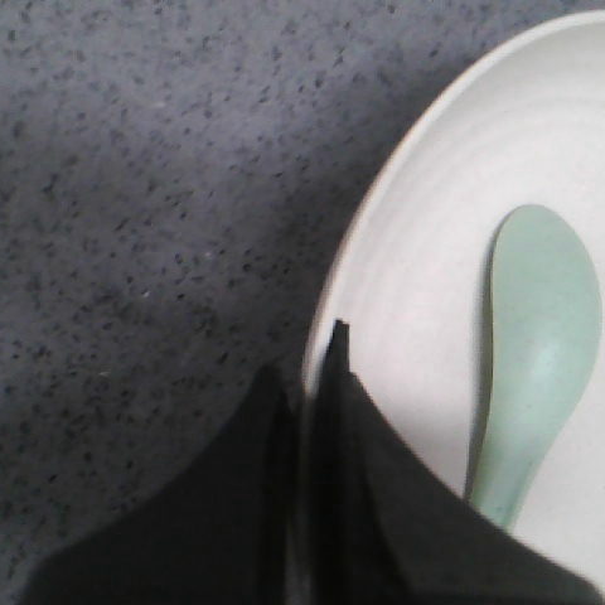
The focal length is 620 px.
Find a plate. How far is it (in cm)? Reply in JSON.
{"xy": [439, 252], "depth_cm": 17.4}
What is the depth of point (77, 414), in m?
0.159
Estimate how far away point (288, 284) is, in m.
0.183
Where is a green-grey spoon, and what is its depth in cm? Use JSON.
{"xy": [536, 354], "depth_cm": 18.6}
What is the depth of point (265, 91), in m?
0.188
